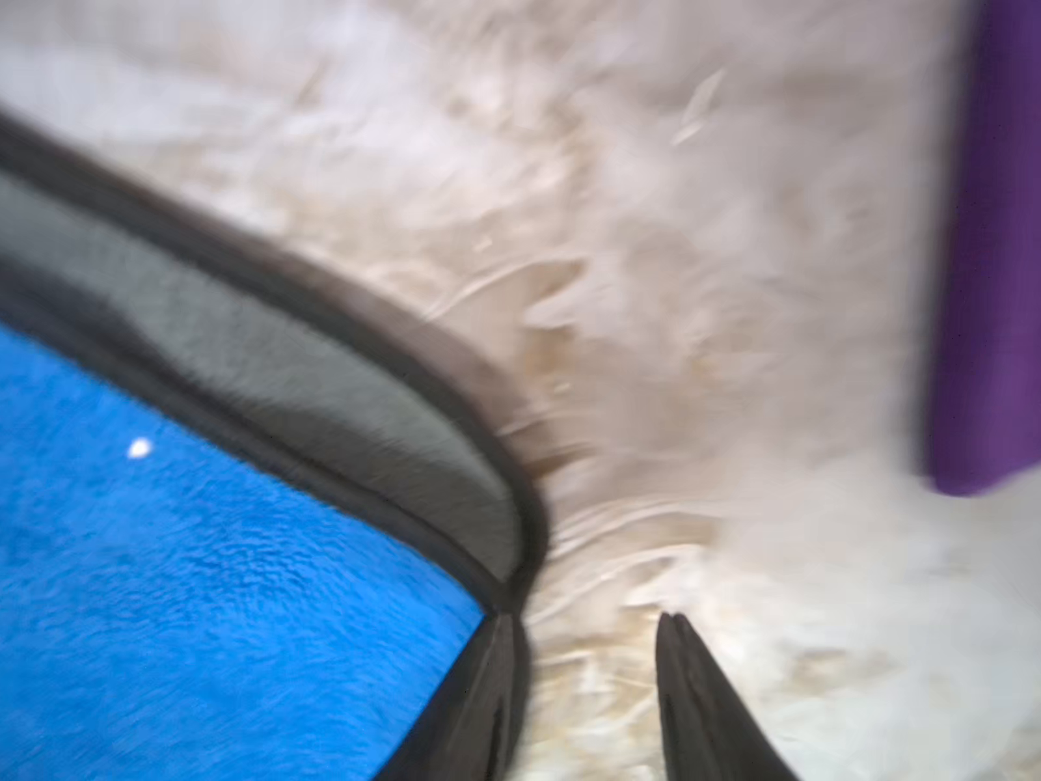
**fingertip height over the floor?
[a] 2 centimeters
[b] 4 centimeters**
b

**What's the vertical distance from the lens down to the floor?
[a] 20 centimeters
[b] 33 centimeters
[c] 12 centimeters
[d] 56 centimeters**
c

